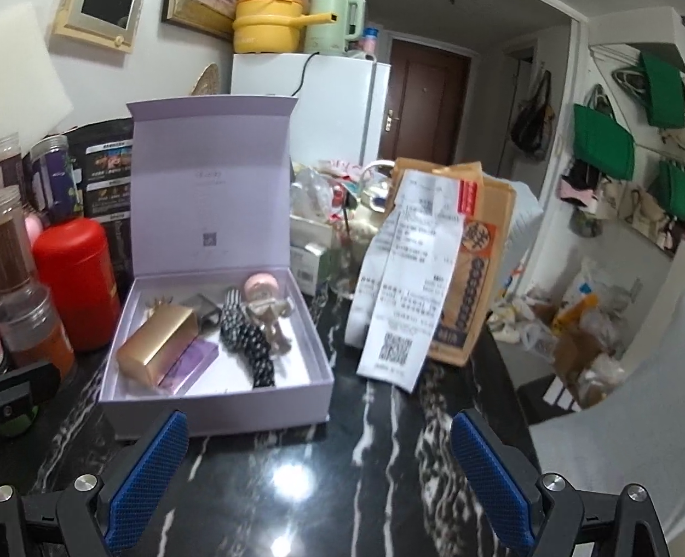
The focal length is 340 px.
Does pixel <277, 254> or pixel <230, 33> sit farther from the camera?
Pixel <230, 33>.
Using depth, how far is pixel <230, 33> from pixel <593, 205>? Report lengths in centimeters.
Approximately 195 cm.
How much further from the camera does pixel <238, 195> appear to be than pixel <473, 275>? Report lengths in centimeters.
Approximately 6 cm.
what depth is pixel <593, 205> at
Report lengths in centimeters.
Approximately 151 cm.
